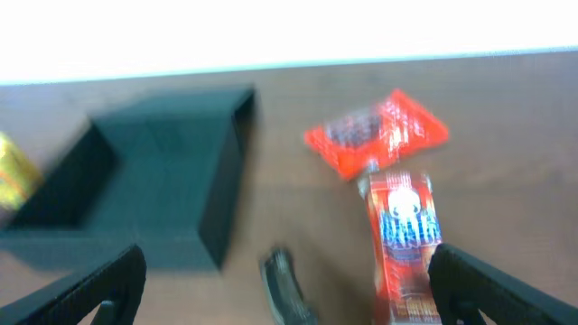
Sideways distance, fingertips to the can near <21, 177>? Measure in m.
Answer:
0.338 to the left
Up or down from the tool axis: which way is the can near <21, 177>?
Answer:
down
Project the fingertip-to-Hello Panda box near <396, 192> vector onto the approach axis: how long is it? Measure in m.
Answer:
0.178
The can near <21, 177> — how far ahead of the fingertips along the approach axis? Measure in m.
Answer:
0.252
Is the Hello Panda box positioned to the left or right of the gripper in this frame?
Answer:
right
